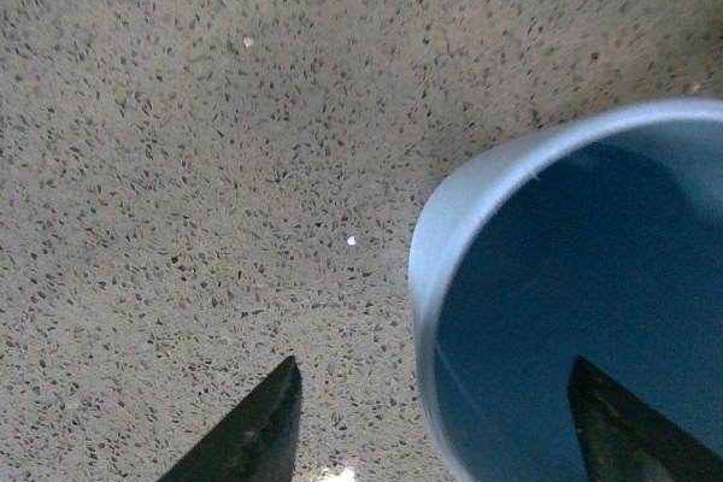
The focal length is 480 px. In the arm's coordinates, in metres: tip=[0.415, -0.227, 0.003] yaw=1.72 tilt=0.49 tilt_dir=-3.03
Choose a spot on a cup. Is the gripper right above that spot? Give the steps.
Cup: pixel (482, 206)
Spot straight below the gripper: (427, 374)
Offset right in the image: about 0.005 m
Offset up in the image: about 0.032 m
Image right, in the arm's axes = (cos(yaw), sin(yaw)) = (cos(1.72), sin(1.72)) = (-0.149, 0.989)
Image up, in the arm's axes = (-sin(yaw), cos(yaw)) = (-0.989, -0.149)
Move = offset right * image right + offset up * image up = 0.005 * (-0.149, 0.989) + 0.032 * (-0.989, -0.149) = (-0.032, 0.000) m
New position = tip + move = (0.415, -0.227) + (-0.032, 0.000) = (0.383, -0.227) m
Distance to move = sqrt((-0.032)^2 + 0.000^2) = 0.032 m
Lined up (within 0.02 m)? 0.032 >= 0.02, so no
